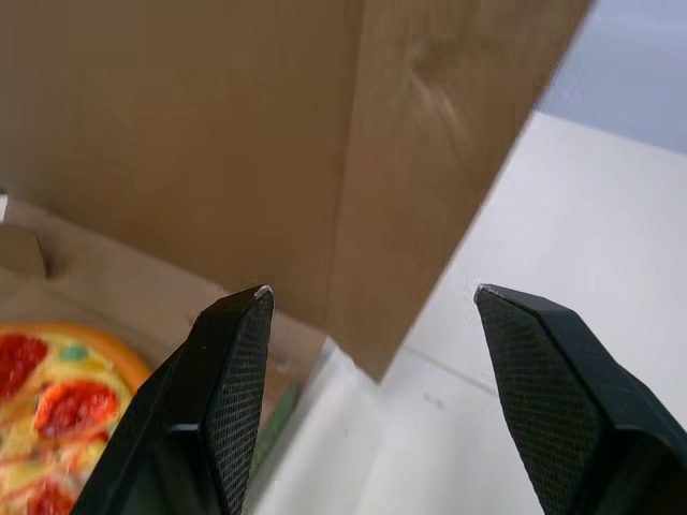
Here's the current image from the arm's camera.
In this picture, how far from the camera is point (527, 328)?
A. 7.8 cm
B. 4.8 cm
A. 7.8 cm
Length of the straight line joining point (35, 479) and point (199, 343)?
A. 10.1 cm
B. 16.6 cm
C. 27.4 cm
B. 16.6 cm
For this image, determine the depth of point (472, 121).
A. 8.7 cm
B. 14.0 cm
A. 8.7 cm
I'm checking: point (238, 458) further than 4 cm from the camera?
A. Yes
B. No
A. Yes
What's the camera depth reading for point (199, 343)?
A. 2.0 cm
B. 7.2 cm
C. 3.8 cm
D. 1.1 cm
B. 7.2 cm
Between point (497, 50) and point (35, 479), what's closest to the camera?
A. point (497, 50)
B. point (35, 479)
A. point (497, 50)
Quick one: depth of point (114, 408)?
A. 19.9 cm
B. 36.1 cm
A. 19.9 cm
